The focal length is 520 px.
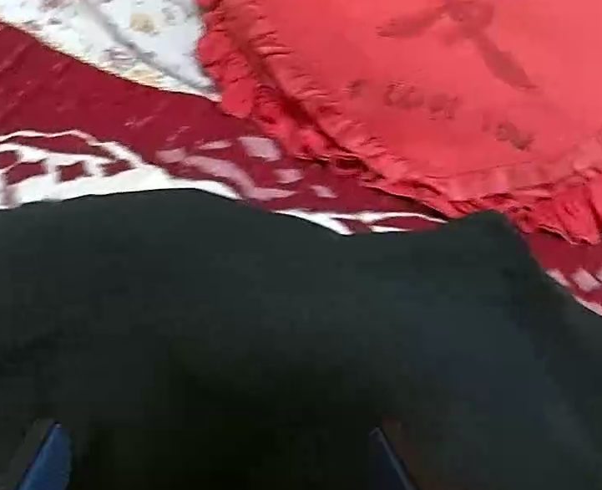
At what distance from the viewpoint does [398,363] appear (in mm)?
197

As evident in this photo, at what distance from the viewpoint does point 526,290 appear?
0.248 m

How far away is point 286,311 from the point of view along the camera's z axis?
0.644 feet

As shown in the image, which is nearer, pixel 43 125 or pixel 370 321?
pixel 370 321

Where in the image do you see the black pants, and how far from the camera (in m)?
(222, 362), 0.174 m

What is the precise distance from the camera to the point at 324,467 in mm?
161

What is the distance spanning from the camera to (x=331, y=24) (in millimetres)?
336

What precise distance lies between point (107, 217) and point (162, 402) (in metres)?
0.082

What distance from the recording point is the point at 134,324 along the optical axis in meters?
0.175

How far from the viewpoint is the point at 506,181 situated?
0.350 metres

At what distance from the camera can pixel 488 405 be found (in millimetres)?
198

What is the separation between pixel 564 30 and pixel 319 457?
1.182 feet

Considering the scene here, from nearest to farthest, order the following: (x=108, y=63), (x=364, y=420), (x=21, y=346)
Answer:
(x=21, y=346) → (x=364, y=420) → (x=108, y=63)

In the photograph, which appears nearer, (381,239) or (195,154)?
(381,239)

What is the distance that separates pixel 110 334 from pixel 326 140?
0.232 m

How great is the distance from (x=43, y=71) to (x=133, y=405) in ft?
1.061

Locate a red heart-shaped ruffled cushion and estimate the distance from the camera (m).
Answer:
[432, 43], 0.331 m

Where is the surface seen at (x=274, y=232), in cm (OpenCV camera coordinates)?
(-1.2, -0.5, 22.7)

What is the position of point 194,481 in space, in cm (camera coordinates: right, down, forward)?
(-3.2, 7.4, 14.7)
